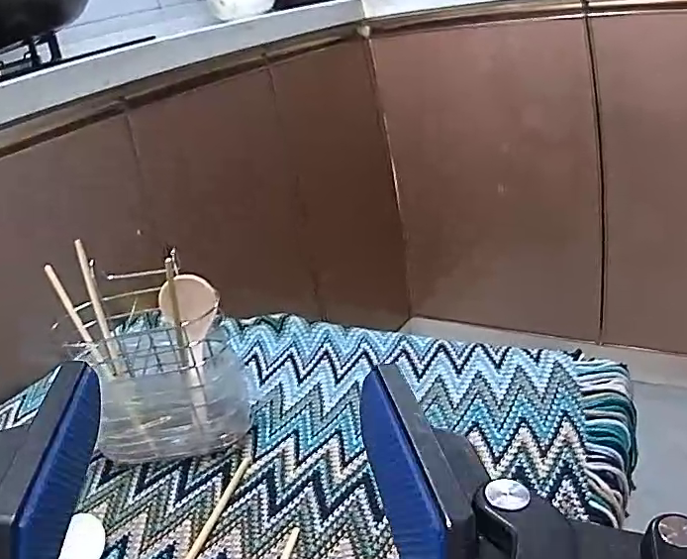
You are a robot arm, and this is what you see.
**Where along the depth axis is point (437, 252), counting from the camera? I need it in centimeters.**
Depth: 130.6 cm.

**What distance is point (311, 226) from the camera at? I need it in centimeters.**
Maybe 107.3 cm.

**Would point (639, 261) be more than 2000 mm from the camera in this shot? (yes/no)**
No

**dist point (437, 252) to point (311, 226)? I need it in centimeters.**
approx 35.0 cm

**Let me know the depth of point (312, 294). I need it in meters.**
Somewhere near 1.104 m.

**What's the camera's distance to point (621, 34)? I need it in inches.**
Estimated at 34.8 in.

